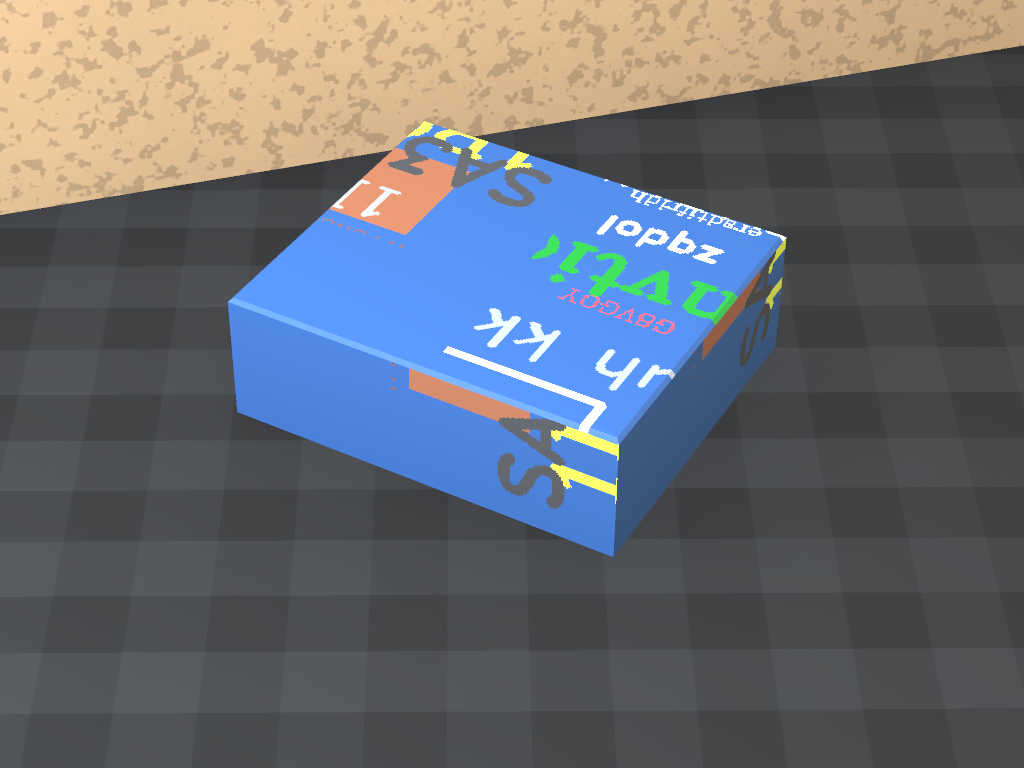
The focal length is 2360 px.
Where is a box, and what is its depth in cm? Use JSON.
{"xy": [510, 332], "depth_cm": 43.6}
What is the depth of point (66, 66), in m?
0.491
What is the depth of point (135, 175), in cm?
51.3
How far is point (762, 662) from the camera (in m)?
0.411
